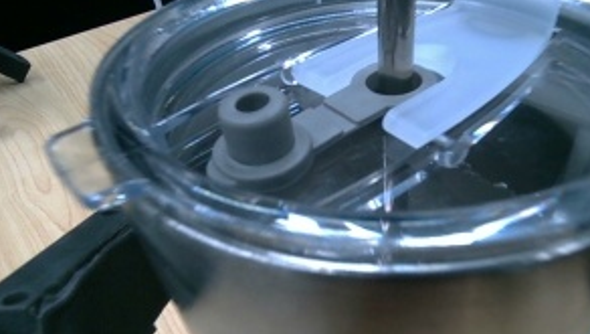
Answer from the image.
distance camera to the spot at 71,53: 48.9 cm
distance camera to the spot at 45,191: 31.7 cm
distance camera to the spot at 7,71: 44.0 cm
distance camera to the spot at 41,213: 29.9 cm
